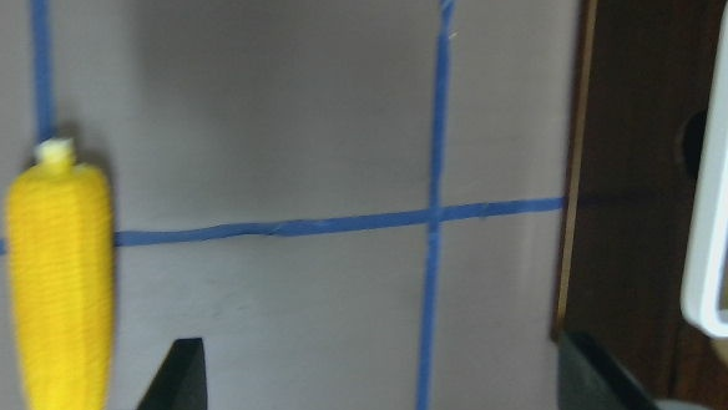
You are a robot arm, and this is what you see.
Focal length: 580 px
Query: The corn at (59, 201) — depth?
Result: roughly 29.4 cm
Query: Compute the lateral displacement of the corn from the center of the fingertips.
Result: left 15.2 cm
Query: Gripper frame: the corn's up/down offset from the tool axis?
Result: up 1.1 cm
